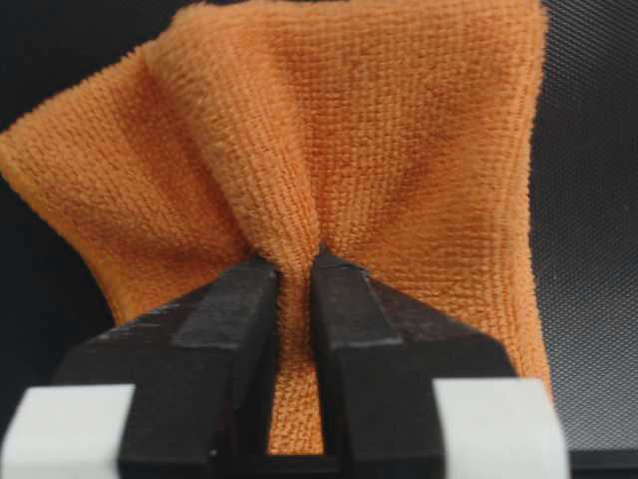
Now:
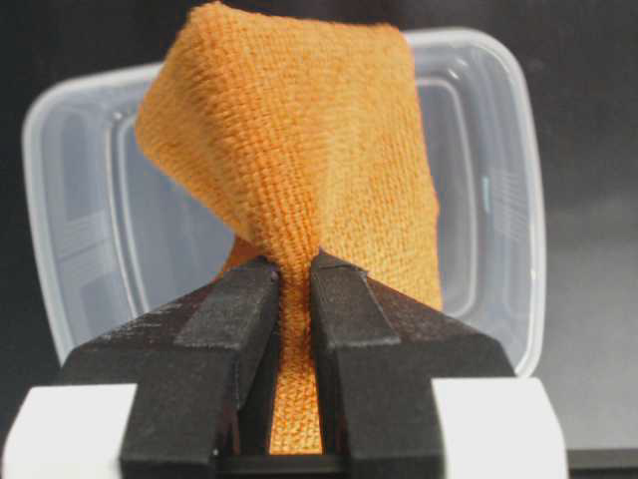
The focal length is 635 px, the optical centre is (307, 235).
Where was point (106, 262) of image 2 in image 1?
out of view
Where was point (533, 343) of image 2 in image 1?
out of view
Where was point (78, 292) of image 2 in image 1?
out of view
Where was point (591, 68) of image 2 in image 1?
out of view
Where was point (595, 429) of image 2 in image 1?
out of view
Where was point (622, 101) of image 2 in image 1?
out of view
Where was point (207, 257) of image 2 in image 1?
out of view
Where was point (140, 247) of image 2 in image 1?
out of view
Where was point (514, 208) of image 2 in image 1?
out of view
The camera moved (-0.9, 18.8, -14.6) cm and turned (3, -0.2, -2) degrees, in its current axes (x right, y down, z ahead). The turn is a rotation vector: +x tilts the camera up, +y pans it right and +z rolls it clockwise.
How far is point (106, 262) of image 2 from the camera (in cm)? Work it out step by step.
In image 1: out of view, so can't triangulate
Depth by eye ≈ 33.8 cm
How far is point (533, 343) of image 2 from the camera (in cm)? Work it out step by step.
In image 1: out of view, so can't triangulate
Depth by eye ≈ 32.2 cm
